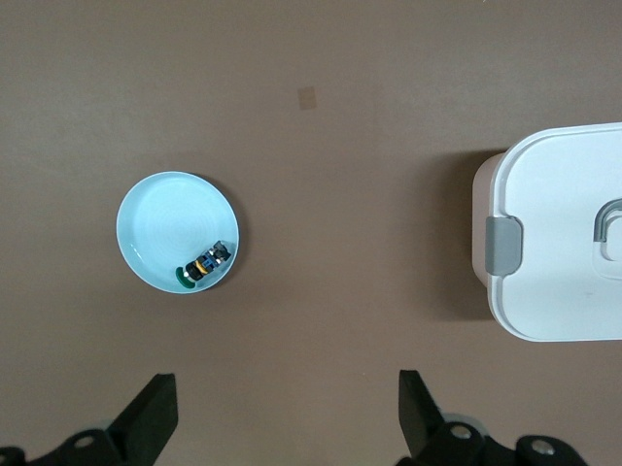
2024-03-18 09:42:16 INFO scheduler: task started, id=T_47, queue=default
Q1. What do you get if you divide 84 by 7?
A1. Dividing 84 by 7 gives 12.

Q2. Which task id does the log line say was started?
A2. The log line says the task T_47 was started.

Q3. What's the horizontal offset of the spot at (202, 268) from the tool tip in this view? In cm, please. Roughly is fine.
A3. Left 15 cm

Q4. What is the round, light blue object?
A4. A plate or shallow dish

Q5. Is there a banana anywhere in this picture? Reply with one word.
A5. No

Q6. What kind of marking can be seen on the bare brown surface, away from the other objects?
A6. There is a small, slightly darker tan rectangular patch on it.

